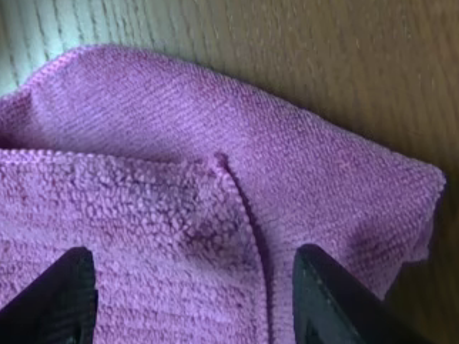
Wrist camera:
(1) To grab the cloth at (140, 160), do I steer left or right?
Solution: left
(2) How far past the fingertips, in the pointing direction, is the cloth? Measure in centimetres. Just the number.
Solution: 5.5
